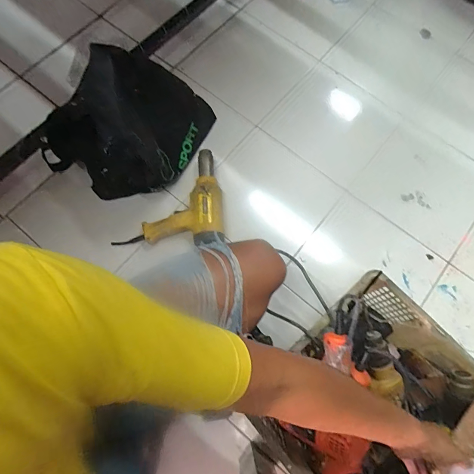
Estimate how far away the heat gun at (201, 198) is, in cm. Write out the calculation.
Endpoints: (112, 242), (224, 241)
Physical span ≈ 27.2 cm
Span in pixels = √((224 - 112)² + (242 - 241)²) = 112 px
Focal length ≈ 330 px
Distance = focal length · physical span / span in pixels = 330 · 27.2 / 112 = 80.1 cm
